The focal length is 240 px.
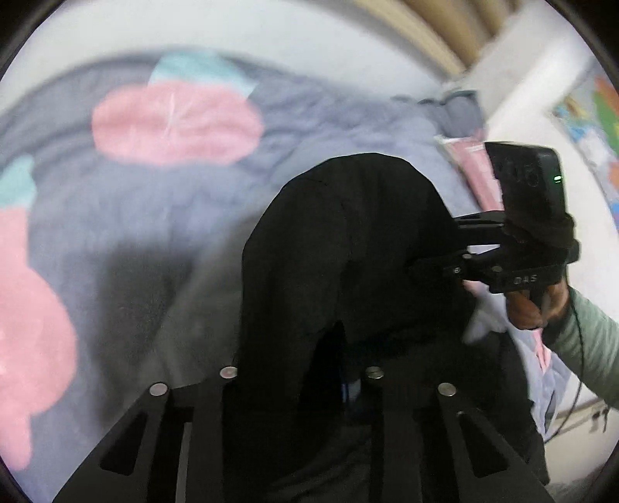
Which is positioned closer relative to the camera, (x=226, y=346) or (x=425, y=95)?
(x=226, y=346)

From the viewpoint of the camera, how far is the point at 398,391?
0.068 metres

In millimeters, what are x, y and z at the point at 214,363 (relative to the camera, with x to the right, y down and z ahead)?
(-59, 64, 137)

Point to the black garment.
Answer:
(348,239)

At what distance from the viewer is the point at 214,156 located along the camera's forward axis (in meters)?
0.218

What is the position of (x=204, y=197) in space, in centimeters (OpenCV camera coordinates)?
(-8.7, -5.7, 18.9)

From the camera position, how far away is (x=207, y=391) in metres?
0.071

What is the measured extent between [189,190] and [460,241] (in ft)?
0.782

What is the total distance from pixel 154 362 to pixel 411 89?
81.5cm

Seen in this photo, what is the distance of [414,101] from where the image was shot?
21.65 inches

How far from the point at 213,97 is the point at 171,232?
204 millimetres

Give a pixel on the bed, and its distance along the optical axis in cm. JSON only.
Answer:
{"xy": [135, 216], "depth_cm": 15.0}

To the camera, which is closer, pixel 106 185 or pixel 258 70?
pixel 106 185

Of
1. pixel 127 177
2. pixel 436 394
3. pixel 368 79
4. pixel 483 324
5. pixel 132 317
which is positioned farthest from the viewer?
pixel 368 79

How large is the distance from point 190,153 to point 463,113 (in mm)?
768

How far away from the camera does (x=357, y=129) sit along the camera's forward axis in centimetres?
35.6

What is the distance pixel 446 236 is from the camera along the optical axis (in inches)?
6.79

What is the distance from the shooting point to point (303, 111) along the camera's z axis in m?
0.305

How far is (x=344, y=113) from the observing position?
0.357 metres
